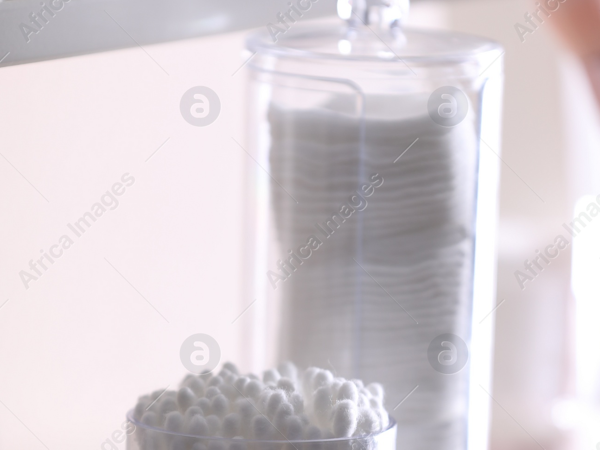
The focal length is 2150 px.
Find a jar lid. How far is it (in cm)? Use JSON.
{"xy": [365, 27], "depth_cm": 61.4}
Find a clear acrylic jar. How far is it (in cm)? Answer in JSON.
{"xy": [387, 268], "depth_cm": 59.8}
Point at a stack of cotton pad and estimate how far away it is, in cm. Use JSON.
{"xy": [385, 300], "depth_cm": 59.8}
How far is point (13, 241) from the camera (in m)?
0.80
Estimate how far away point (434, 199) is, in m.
0.60
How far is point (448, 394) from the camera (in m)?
0.61
